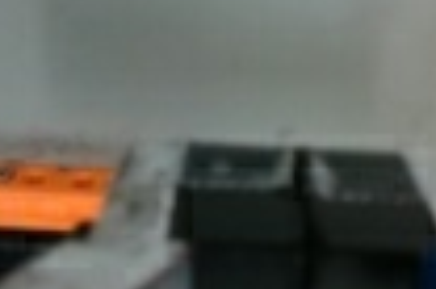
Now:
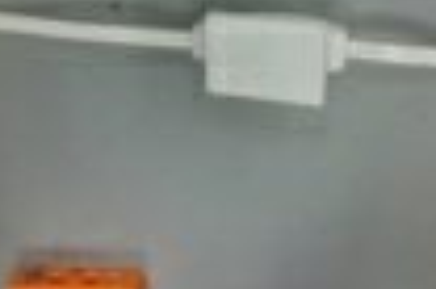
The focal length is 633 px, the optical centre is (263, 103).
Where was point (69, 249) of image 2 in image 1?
[53, 139]
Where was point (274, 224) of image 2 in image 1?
[350, 114]
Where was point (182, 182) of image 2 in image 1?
[220, 45]
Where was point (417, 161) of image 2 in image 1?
out of view
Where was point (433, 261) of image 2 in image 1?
out of view
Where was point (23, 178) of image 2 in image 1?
out of view
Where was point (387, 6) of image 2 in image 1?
out of view
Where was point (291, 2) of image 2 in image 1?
out of view
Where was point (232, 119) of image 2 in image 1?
out of view
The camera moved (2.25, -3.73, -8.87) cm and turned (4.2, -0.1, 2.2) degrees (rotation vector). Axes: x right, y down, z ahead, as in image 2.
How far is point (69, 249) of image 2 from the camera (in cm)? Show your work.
Match in image 1: (53, 139)
Lens distortion: small
Without the rotation = (53, 139) rotated by (-4.2, 0.1, -2.2) degrees = (55, 194)
Shift in y = 194 - 249 = -55 px
Pixels from centre = 194 - 103 = 91 px
Depth = (focal length × move down - pixels from centre × move ahead) / shift = (633 × (-3.73) - 91 × (-8.87)) / (-55) = (-2361.09 - (-807.17)) / (-55) = -1553.92 / (-55) = 28.3 cm
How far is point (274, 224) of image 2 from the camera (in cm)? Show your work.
Match in image 1: (350, 114)
Lens distortion: small
Without the rotation = (350, 114) rotated by (-4.2, 0.1, -2.2) degrees = (353, 157)
Shift in x = 353 - 274 = 79 px
Pixels from centre = 353 - 263 = 90 px
Depth = (focal length × move right - pixels from centre × move ahead) / shift = (633 × 2.25 - 90 × (-8.87)) / 79 = (1424.25 - (-798.3)) / 79 = 2222.55 / 79 = 28.1 cm
